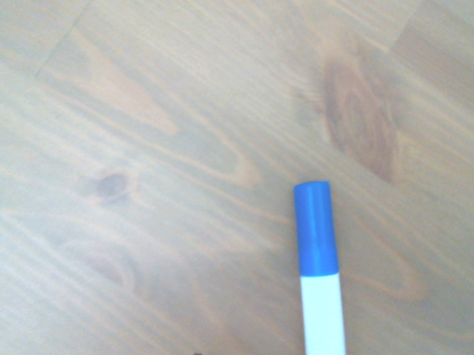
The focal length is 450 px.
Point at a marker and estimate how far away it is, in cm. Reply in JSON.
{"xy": [321, 302], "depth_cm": 17.1}
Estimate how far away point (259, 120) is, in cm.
18.8
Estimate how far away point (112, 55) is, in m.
0.18
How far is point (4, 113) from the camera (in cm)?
17.7
